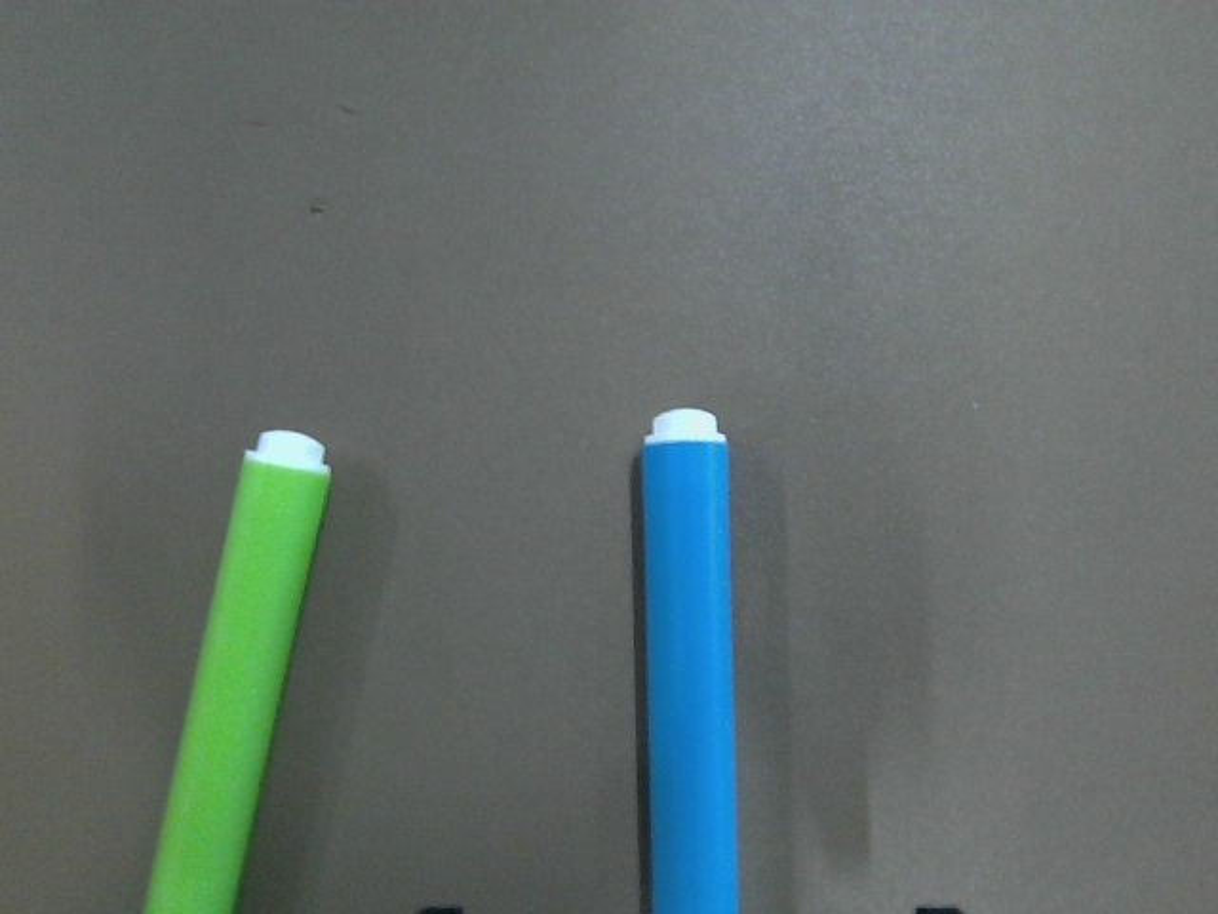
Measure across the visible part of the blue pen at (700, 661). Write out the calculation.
Physical span ≈ 1.6 cm
Edge pixels: (643, 662), (733, 661)
Span in the image = √((733 - 643)² + (662 - 661)²) = 90 px
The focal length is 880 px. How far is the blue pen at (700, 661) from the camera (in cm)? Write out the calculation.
Distance = focal length × physical span / span in the image = 880 × 1.6 / 90 = 15.6 cm
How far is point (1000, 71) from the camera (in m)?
0.176
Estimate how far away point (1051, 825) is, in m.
0.166
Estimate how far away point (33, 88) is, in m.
0.178
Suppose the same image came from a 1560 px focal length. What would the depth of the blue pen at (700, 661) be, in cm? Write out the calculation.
Distance = focal length × physical span / span in the image = 1560 × 1.6 / 90 = 27.7 cm
